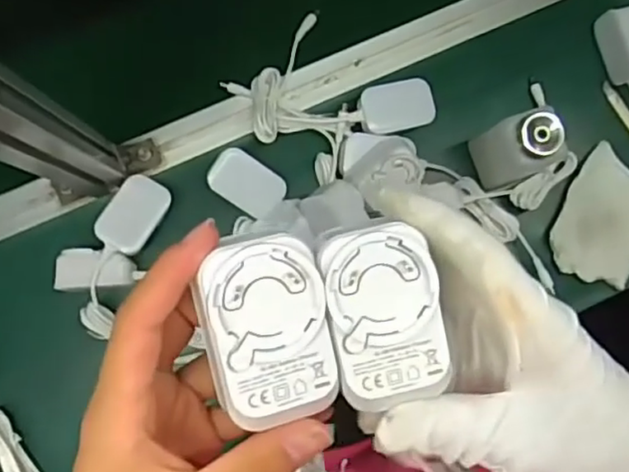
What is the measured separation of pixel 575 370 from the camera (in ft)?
0.75

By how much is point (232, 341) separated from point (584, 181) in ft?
1.68

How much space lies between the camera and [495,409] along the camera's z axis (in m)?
0.23

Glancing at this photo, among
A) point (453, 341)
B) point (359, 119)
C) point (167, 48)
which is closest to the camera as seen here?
point (453, 341)

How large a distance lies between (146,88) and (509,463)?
1.941ft

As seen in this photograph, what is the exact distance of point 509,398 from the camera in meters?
0.23

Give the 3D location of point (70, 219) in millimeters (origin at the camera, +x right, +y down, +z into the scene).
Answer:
(-236, -16, 628)

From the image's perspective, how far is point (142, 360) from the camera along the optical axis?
0.22 metres

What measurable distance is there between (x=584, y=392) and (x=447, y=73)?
46.6cm

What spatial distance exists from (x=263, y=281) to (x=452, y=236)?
0.07 metres

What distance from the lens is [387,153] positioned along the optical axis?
22.28 inches

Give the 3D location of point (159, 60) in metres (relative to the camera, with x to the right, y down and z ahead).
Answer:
(-0.168, -0.191, 0.702)

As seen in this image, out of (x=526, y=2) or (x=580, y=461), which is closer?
(x=580, y=461)

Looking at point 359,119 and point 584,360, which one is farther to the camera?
point 359,119

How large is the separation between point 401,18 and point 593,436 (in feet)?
1.73

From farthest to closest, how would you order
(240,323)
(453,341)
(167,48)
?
1. (167,48)
2. (453,341)
3. (240,323)

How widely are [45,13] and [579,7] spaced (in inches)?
21.04

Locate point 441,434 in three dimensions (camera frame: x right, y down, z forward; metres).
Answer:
(0.046, 0.072, 0.230)

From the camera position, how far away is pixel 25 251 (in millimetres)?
625

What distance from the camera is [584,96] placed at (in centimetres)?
64.1

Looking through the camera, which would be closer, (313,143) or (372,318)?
(372,318)

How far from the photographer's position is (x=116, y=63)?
685 mm

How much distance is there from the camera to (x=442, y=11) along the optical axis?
0.66 meters
